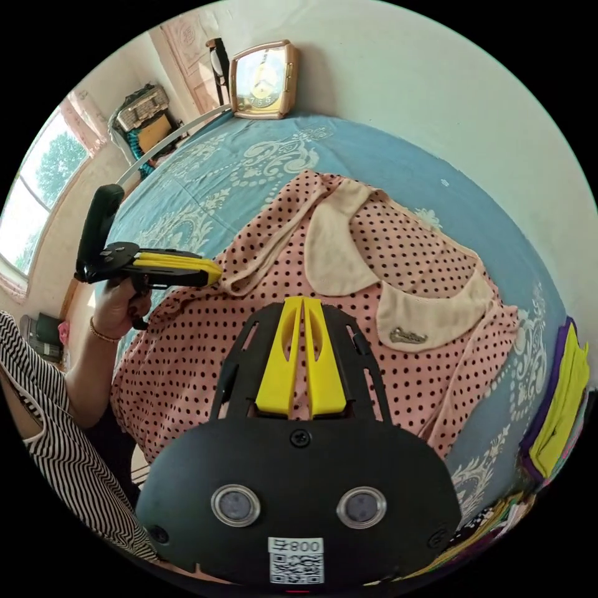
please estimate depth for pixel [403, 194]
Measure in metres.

The depth is 0.326 m.

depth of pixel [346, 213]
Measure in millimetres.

About 322 mm from the camera.

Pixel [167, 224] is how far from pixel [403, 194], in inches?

It comes to 25.8 in.

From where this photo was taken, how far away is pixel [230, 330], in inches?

About 11.0 in from the camera.

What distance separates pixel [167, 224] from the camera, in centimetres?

I'd estimate 40.3 cm.

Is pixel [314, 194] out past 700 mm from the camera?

No

